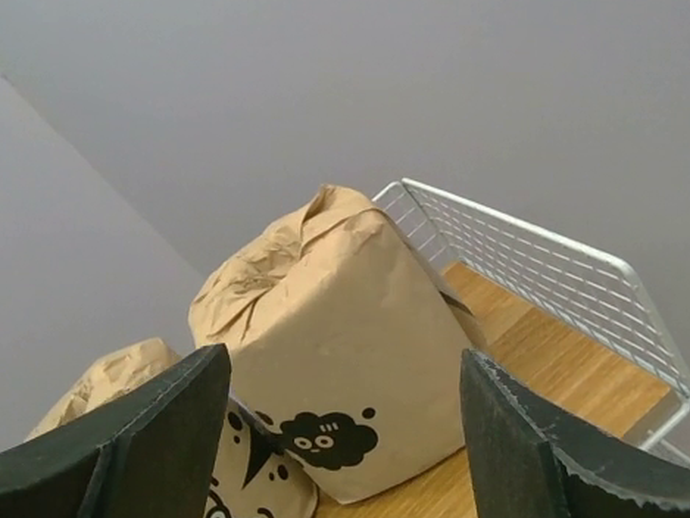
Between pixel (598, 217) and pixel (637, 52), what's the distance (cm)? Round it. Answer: 12
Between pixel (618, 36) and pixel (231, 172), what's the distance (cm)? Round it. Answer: 31
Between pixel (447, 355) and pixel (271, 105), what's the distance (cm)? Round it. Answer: 27
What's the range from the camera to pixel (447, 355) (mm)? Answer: 255
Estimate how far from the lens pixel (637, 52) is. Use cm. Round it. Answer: 34
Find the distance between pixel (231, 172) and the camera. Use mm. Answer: 492
